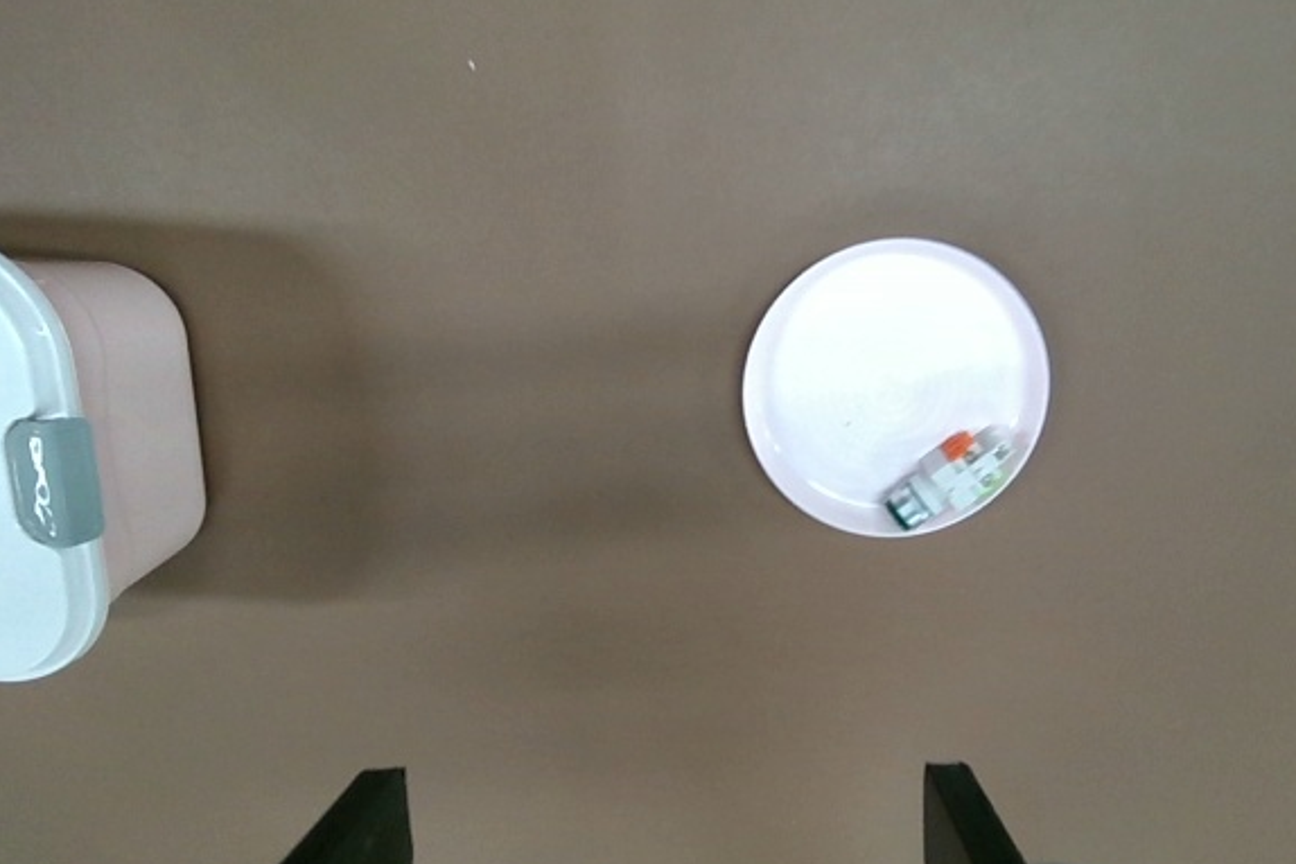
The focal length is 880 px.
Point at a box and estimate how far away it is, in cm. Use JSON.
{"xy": [44, 483], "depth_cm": 42.7}
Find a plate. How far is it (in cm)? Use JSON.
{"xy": [881, 359], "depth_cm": 54.1}
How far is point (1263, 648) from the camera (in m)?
0.58
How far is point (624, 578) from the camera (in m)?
0.59
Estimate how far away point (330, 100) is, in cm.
51.9
